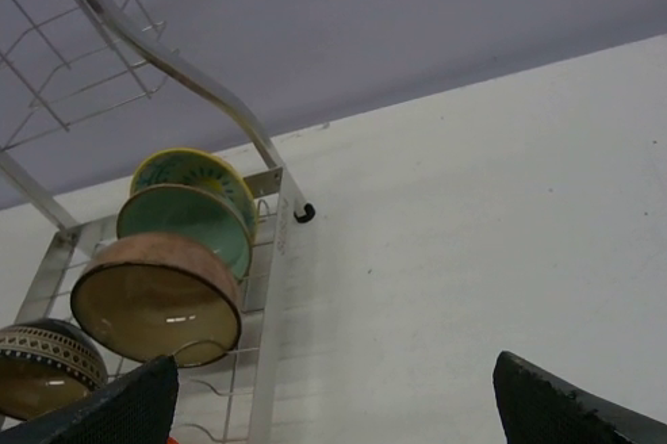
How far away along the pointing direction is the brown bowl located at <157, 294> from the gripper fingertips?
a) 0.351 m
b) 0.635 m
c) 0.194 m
c
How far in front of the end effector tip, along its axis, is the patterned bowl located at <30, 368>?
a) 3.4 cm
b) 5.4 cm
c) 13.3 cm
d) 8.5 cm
c
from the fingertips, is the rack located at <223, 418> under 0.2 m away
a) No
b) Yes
a
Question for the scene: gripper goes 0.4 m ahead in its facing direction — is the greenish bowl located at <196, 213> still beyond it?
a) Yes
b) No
b
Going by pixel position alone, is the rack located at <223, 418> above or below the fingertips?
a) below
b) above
a
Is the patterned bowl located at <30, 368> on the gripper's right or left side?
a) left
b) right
a
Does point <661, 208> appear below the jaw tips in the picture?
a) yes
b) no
b
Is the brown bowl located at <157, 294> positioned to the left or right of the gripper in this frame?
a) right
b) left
b
